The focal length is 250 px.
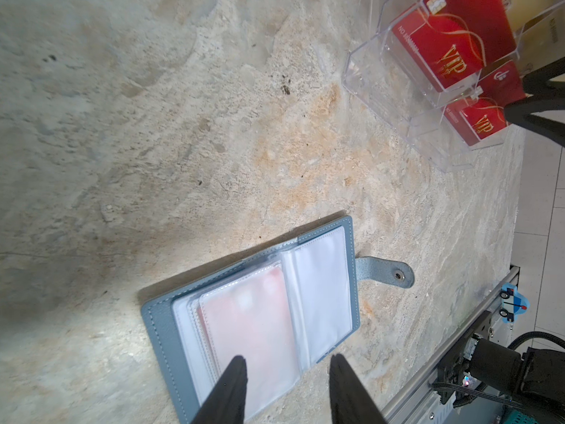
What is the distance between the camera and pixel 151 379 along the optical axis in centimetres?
13.2

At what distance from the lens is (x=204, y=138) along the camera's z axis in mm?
138

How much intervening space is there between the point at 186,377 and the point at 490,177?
1.669ft

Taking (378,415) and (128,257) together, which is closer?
(378,415)

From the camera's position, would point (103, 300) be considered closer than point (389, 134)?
Yes

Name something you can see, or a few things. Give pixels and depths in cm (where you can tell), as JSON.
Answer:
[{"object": "clear acrylic stand", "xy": [377, 96]}, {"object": "slate-blue card holder", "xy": [161, 320], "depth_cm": 12.5}]

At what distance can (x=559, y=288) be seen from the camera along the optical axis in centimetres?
53.4

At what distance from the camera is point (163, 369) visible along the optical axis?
13.0 cm

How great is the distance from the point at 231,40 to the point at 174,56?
3.4 cm

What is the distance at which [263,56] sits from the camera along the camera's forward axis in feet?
0.506

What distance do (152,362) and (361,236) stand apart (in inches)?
7.11

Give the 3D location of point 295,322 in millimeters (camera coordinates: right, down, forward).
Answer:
(10, 75, 171)

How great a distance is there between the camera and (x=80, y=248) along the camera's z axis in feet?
0.364

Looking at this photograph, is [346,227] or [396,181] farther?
[396,181]

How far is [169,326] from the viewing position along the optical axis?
0.418 feet

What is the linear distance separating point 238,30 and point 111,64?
6.9cm

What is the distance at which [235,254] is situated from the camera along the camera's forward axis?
0.507 feet

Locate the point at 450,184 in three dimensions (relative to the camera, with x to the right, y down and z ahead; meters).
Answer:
(0.225, -0.034, 0.324)
